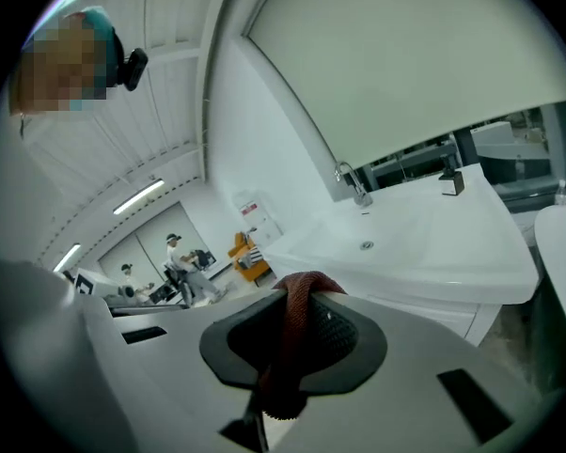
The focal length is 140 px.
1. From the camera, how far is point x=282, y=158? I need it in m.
1.03 m.
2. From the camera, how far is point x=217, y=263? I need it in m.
4.04 m.
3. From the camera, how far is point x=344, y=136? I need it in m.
0.73 m.
